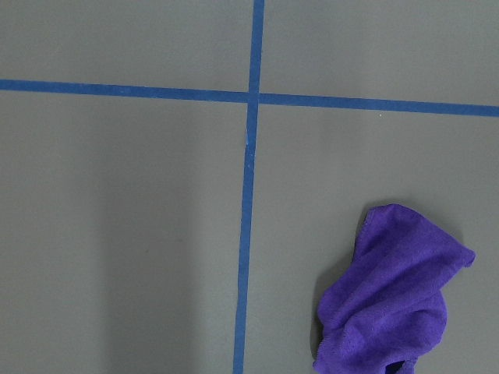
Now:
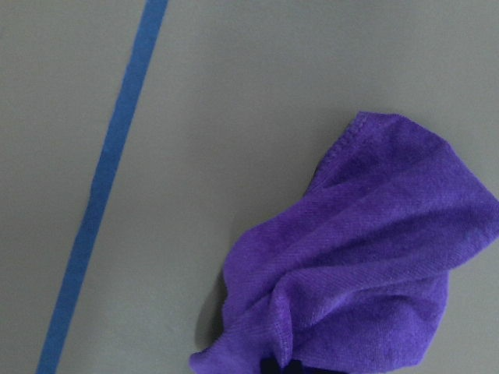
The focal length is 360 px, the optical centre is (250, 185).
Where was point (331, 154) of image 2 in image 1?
[360, 236]
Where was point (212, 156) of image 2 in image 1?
[295, 252]
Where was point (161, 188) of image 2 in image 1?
[272, 276]
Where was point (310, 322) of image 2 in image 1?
[371, 335]
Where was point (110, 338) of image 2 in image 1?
[265, 364]
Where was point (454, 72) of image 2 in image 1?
[420, 168]
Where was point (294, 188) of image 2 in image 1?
[345, 258]
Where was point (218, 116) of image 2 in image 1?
[293, 231]
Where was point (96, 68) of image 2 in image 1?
[226, 225]
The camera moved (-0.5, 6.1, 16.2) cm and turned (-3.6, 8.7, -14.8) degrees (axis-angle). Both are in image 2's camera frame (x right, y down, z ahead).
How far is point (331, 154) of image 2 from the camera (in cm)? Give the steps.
Same point in image 1: (360, 236)
Lens distortion: small
With the camera's turn undone = (360, 236) rotated by (3.6, -8.7, 14.8) degrees = (289, 231)
Disparity in y = 231 - 154 = 77 px
Pixels from centre = 231 - 185 = 46 px
Depth = (focal length * move down - pixels from centre * move ahead) / disparity = (360 * 6.1 - 46 * 16.2) / 77 = (2196 - 745.2) / 77 = 1450.8 / 77 = 18.8 cm
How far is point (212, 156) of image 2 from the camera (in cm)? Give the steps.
Same point in image 1: (295, 252)
Lens distortion: small
With the camera's turn undone = (295, 252) rotated by (3.6, -8.7, 14.8) degrees = (225, 231)
Disparity in y = 231 - 156 = 75 px
Pixels from centre = 231 - 185 = 46 px
Depth = (focal length * move down - pixels from centre * move ahead) / disparity = (360 * 6.1 - 46 * 16.2) / 75 = (2196 - 745.2) / 75 = 1450.8 / 75 = 19.3 cm
